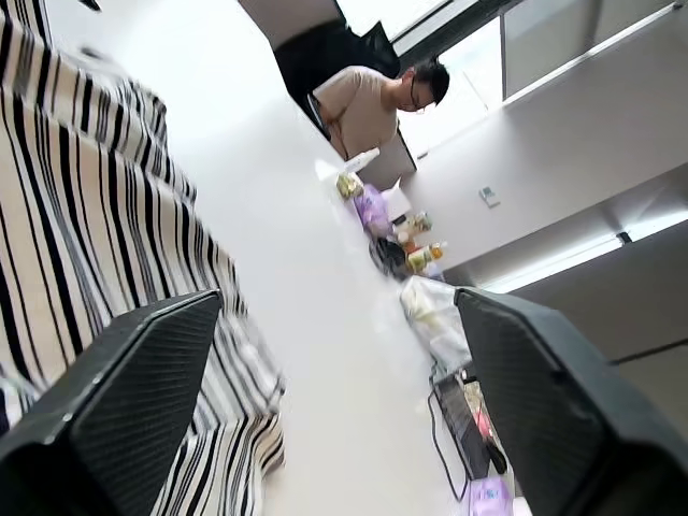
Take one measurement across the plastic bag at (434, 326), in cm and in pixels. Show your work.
Physical size ≈ 24.4 cm
Endpoints: (423, 277), (445, 370)
Apparent size = √((445 - 423)² + (370 - 277)²) = 96 px
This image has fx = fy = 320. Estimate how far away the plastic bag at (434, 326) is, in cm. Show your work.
Depth = focal length · physical size / apparent size = 320 · 24.4 / 96 = 81.3 cm
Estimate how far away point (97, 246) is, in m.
0.184
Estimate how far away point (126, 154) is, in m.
0.228
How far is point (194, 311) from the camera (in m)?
0.087
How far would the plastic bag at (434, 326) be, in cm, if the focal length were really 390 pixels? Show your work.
Depth = focal length · physical size / apparent size = 390 · 24.4 / 96 = 99.1 cm
